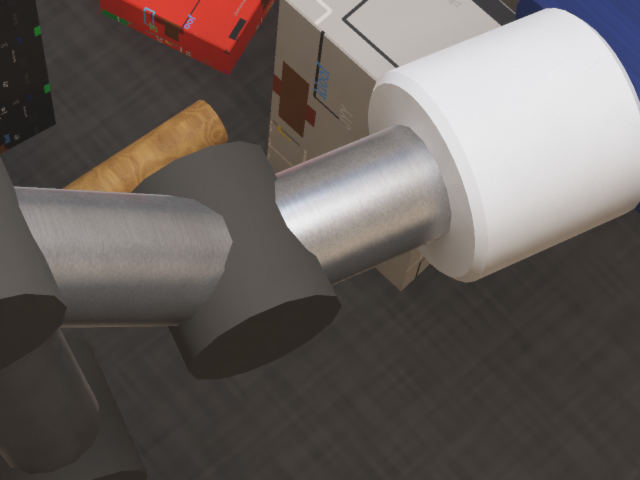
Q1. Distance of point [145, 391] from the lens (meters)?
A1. 0.831 m

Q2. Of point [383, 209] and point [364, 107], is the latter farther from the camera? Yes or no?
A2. yes

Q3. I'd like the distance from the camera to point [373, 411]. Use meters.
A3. 0.834 m

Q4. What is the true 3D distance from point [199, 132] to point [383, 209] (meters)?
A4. 0.321 m

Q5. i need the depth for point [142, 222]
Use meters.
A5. 0.509 m

